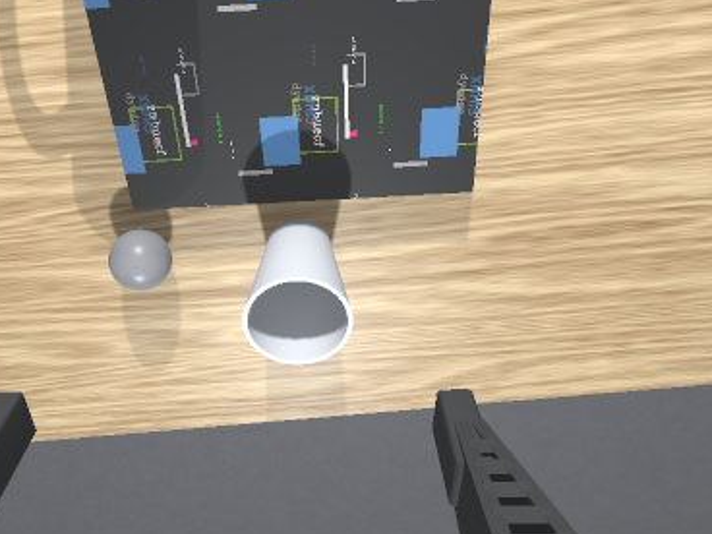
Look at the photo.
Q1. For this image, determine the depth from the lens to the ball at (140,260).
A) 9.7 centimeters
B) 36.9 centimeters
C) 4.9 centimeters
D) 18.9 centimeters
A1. B)

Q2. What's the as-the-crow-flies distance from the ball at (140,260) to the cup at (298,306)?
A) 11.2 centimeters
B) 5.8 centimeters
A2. A)

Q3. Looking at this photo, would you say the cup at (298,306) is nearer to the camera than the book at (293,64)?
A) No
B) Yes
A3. A)

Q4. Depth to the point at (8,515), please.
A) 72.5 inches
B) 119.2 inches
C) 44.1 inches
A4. A)

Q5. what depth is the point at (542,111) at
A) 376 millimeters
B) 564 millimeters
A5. A)

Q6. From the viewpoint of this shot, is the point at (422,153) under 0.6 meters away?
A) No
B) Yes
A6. B)

